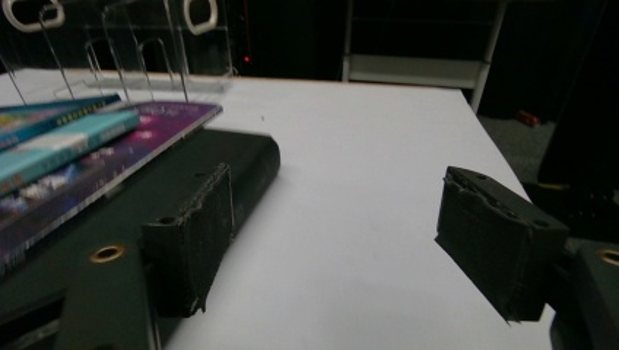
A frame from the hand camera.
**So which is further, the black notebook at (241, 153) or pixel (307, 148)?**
Pixel (307, 148).

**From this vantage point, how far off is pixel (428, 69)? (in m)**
1.790 metres.

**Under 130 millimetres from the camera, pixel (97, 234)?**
No.

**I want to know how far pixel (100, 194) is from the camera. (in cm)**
18.8 centimetres.

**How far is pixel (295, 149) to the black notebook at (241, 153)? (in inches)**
3.7 inches.

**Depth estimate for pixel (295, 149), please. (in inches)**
12.9 inches.

